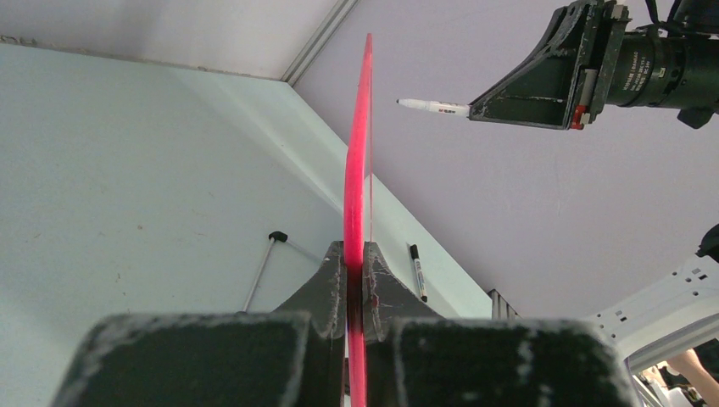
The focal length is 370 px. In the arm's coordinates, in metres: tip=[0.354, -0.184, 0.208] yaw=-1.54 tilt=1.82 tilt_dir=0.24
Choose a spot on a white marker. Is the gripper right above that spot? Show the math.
White marker: at (445, 108)
Going straight down, the gripper lands: below the image
Offset right in the image: about 0.066 m
Offset up in the image: about 0.218 m
Image right, in the arm's axes = (cos(yaw), sin(yaw)) = (cos(-1.54), sin(-1.54)) = (0.031, -1.000)
Image up, in the arm's axes = (-sin(yaw), cos(yaw)) = (1.000, 0.031)
Move = offset right * image right + offset up * image up = 0.066 * (0.031, -1.000) + 0.218 * (1.000, 0.031) = (0.220, -0.059) m
Goal = tip + move = (0.354, -0.184) + (0.220, -0.059) = (0.574, -0.243) m
Distance to move = sqrt(0.220^2 + (-0.059)^2) = 0.228 m
Lined up (within 0.02 m)? 0.228 >= 0.02, so no
